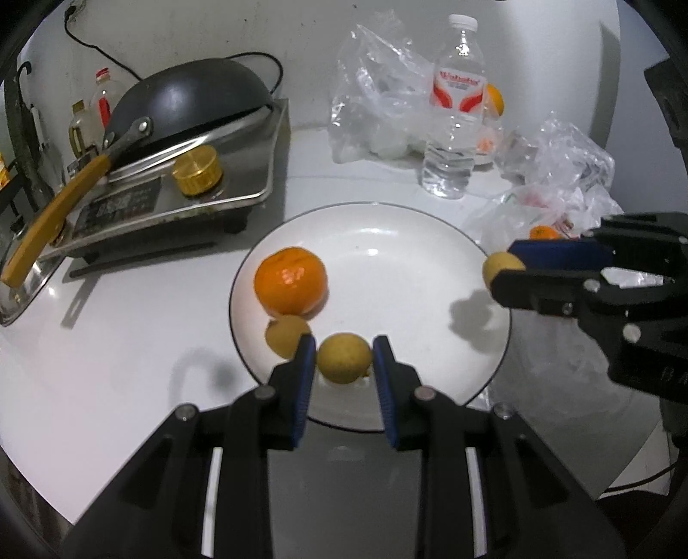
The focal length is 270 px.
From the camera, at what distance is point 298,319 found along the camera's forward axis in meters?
0.145

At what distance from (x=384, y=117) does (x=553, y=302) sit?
0.303m

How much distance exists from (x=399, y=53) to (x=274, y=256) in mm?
284

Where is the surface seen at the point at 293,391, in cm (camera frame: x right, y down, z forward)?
(-1.6, 3.7, 8.0)

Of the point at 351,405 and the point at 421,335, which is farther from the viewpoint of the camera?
the point at 421,335

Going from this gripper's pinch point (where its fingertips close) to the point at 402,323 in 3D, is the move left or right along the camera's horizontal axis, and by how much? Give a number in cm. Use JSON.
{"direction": "right", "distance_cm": 3.9}

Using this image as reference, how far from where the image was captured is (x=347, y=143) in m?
0.350

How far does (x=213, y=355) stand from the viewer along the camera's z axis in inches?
6.19

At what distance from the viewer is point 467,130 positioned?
228 mm

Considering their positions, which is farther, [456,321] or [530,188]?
[530,188]

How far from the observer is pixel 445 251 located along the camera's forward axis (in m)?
0.195

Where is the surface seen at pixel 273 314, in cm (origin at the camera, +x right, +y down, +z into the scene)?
(-4.0, 2.2, 15.0)

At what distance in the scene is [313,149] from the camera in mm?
408

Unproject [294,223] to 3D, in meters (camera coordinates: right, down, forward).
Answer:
(-0.038, -0.043, 0.202)

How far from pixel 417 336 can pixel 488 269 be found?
68 mm

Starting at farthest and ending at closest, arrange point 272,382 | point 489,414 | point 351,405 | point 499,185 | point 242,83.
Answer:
1. point 499,185
2. point 242,83
3. point 351,405
4. point 272,382
5. point 489,414

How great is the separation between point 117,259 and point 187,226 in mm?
118

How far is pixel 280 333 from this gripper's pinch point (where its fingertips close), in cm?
3.4

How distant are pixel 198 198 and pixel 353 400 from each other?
0.176 meters

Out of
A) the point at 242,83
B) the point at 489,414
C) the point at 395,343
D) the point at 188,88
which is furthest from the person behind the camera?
the point at 242,83

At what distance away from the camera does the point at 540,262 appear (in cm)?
10.8

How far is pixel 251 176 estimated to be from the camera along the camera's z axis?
18.5 cm

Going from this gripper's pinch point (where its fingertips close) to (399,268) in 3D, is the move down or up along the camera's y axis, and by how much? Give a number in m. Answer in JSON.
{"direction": "up", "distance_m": 0.042}

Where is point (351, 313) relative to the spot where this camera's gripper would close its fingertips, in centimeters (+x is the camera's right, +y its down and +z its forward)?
(0.6, -1.1, 4.1)

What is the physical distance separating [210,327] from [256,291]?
0.198ft

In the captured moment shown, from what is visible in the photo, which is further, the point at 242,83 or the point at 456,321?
the point at 242,83

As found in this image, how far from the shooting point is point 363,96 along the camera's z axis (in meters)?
0.282
